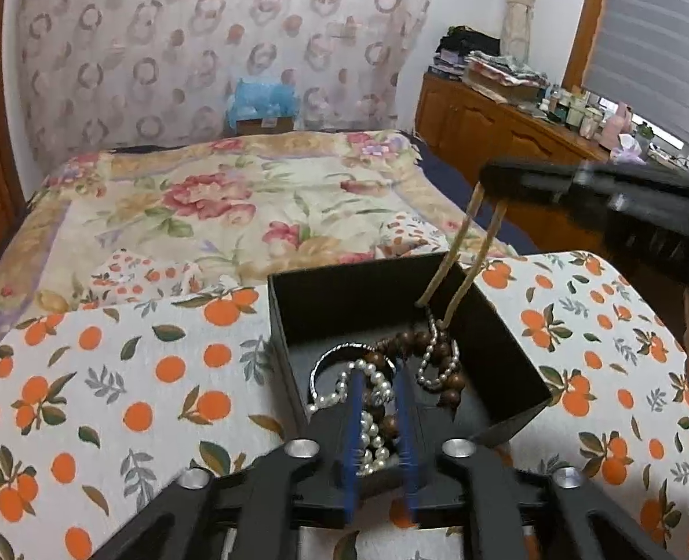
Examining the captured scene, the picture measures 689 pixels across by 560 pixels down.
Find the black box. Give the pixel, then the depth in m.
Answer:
(503, 360), 0.199 m

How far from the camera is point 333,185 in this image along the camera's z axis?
3.420 feet

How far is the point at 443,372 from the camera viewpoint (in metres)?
0.225

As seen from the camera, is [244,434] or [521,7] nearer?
[244,434]

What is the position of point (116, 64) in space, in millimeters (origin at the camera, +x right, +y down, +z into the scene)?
(-1209, -1102, 1303)

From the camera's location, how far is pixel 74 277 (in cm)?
61.8

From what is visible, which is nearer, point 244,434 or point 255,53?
point 244,434

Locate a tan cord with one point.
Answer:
[480,264]

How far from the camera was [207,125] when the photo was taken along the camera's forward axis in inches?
69.17

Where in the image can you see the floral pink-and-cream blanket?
[219, 204]

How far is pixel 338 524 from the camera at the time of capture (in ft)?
0.213

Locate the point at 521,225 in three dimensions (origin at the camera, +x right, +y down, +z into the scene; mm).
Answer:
(813, -261, 1495)

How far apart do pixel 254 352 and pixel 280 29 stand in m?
1.934

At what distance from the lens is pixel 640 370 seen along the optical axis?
0.251m

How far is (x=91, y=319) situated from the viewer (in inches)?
9.05

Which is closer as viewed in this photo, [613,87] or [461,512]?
[461,512]

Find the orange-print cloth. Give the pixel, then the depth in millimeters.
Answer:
(109,407), 186 millimeters

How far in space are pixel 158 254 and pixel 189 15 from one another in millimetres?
1453

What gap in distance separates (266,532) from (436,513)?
3.4cm

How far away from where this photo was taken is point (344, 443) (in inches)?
3.21

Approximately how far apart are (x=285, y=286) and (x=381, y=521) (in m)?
0.147
